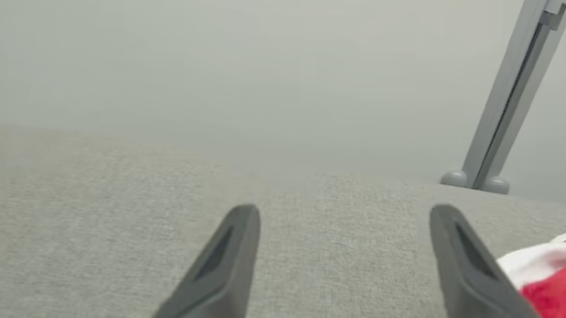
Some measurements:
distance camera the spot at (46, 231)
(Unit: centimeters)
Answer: 26.7 centimeters.
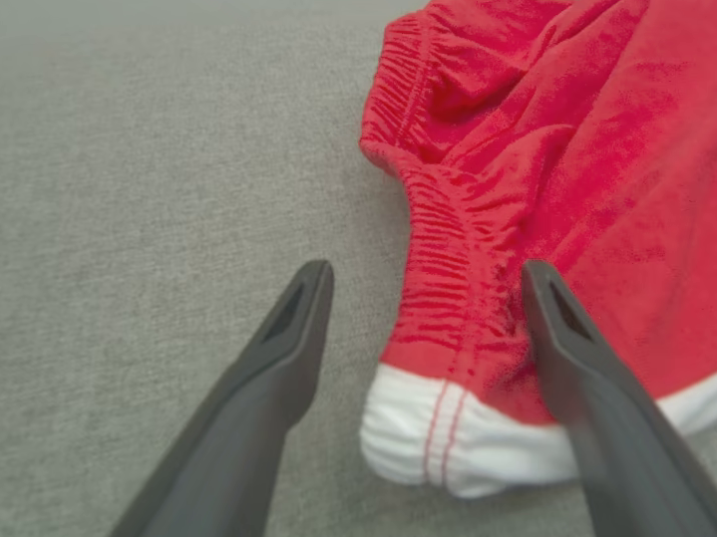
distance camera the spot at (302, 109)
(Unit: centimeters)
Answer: 21.9 centimeters.
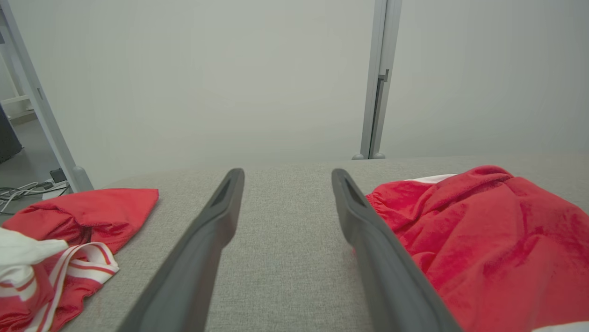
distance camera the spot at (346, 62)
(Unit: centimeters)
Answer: 63.3 centimeters.
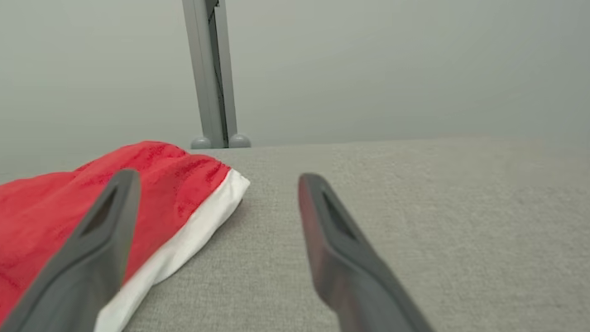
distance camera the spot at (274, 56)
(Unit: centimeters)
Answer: 66.8 centimeters.
